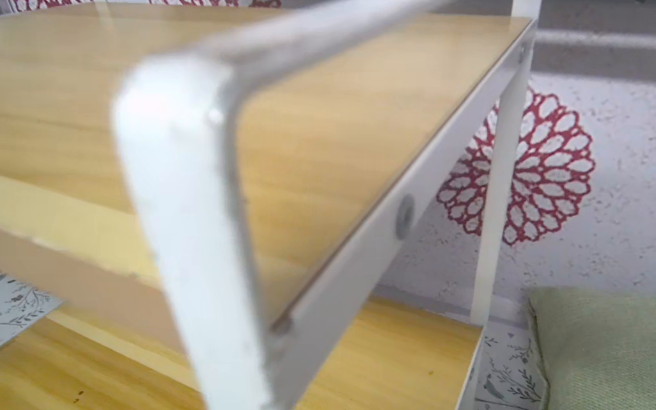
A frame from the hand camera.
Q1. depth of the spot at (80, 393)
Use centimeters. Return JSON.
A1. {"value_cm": 26.4}

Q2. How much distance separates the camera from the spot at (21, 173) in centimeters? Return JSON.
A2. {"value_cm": 9.5}

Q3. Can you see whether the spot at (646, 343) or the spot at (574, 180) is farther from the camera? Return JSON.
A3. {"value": "spot at (574, 180)"}

